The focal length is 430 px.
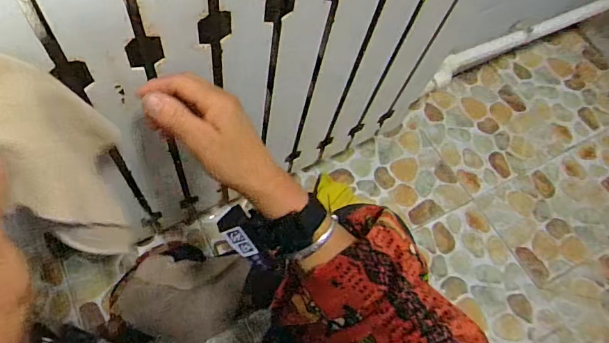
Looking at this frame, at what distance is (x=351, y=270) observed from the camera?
0.385 meters

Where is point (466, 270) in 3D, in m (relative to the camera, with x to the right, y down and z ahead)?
(0.340, 0.212, 1.005)

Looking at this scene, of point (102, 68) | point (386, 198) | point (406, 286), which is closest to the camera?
point (102, 68)

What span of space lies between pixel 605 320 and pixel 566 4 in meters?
0.732

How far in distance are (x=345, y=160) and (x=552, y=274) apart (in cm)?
50.9

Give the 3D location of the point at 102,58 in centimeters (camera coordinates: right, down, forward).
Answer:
(-17.6, -9.8, 34.9)

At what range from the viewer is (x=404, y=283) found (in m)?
0.399

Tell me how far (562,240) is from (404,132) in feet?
1.376

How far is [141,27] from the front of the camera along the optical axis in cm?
34.1

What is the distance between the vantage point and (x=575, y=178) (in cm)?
114.5

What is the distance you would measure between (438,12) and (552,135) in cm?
69.0

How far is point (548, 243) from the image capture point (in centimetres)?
107.7

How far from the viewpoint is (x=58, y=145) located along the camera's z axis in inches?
12.23

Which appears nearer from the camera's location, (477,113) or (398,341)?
(398,341)

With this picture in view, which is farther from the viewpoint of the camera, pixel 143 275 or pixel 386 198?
pixel 386 198

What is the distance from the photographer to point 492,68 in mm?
1205

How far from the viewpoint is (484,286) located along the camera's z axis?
39.20 inches

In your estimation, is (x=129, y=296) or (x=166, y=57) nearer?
(x=166, y=57)

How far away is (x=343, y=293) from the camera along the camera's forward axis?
0.386 metres

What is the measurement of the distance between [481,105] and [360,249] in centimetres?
89.5

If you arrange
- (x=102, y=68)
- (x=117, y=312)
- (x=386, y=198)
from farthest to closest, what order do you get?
1. (x=386, y=198)
2. (x=117, y=312)
3. (x=102, y=68)

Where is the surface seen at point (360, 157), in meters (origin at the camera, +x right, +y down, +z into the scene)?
(0.127, -0.035, 1.070)

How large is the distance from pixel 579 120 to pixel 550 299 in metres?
0.476
